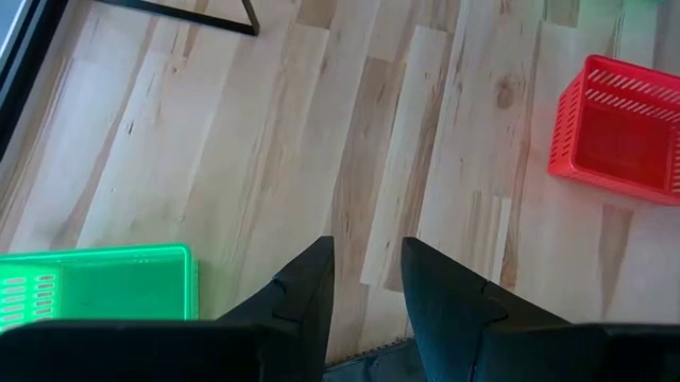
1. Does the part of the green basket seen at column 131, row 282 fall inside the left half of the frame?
Yes.
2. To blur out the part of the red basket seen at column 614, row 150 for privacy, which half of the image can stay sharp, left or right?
Left.
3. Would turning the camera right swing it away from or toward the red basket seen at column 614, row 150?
Toward.
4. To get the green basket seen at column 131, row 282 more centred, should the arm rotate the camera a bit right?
No.
